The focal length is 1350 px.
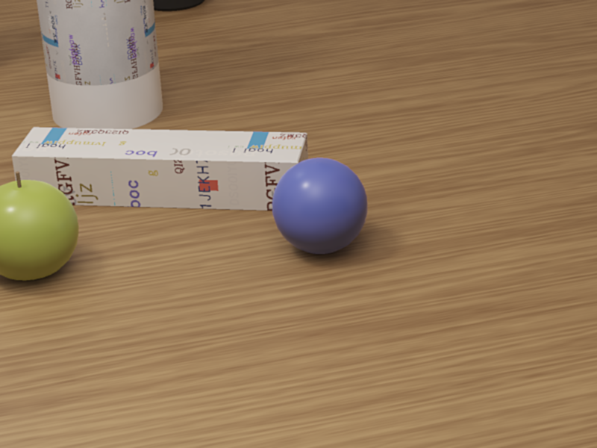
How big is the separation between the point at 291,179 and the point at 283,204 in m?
0.016

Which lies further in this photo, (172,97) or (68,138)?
(172,97)

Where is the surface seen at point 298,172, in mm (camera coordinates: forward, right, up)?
(840, 0, 32)

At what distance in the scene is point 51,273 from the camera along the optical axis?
0.842 m

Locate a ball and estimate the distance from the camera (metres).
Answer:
(319,205), 0.828 metres

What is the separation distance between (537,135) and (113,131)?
314mm

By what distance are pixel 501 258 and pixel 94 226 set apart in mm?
273

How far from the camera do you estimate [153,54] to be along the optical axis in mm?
1049

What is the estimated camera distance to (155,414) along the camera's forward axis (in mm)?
719

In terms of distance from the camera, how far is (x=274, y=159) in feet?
2.964

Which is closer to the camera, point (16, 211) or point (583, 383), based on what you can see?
point (583, 383)

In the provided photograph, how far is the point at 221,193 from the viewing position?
3.013 ft

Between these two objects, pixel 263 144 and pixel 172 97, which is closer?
pixel 263 144

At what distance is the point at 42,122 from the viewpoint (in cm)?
107.0

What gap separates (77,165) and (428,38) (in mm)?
404

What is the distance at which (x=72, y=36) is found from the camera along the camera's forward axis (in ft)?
3.315

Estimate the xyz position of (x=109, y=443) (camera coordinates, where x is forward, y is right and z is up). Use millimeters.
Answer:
(699, -98, -113)

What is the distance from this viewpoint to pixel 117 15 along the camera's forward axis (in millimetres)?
1007
